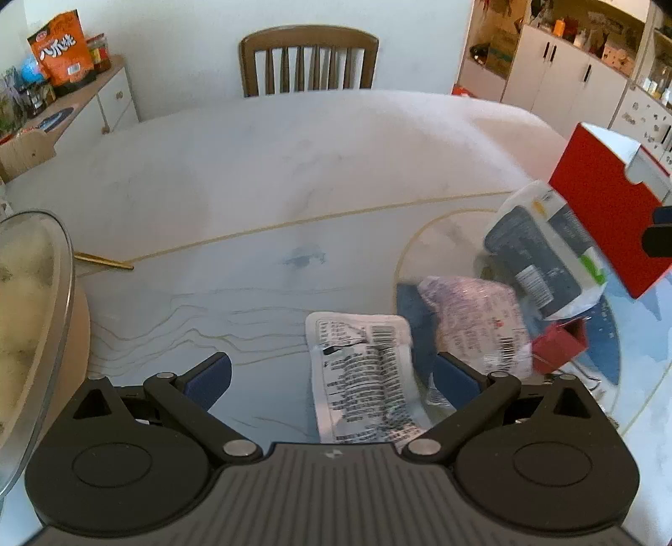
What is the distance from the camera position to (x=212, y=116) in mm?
399

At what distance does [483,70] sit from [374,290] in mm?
3018

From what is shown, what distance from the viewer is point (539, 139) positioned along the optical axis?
0.456 m

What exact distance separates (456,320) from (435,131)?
33.4 cm

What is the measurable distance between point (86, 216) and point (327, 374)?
1.062ft

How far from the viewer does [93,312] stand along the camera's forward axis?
211mm

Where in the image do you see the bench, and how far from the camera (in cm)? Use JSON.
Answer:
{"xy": [252, 177], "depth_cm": 31.4}

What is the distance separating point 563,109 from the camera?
60.70 inches

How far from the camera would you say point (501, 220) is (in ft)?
0.784

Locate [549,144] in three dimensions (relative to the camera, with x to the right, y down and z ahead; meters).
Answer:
(0.401, -0.264, 0.452)

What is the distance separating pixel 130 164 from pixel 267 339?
1.045 ft

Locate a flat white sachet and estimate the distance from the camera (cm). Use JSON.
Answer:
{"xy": [363, 374], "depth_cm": 18.2}

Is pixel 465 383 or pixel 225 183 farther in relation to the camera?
pixel 225 183

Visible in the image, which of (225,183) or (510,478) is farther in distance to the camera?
(225,183)

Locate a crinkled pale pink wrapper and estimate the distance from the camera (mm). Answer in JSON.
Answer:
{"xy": [475, 324], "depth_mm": 177}

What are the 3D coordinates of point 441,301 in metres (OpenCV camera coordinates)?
(0.068, 0.010, 0.197)

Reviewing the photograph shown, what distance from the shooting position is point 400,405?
0.576 feet

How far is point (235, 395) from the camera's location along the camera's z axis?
0.189 m

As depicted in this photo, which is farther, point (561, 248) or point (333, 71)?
point (333, 71)

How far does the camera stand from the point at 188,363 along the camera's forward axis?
0.197 metres
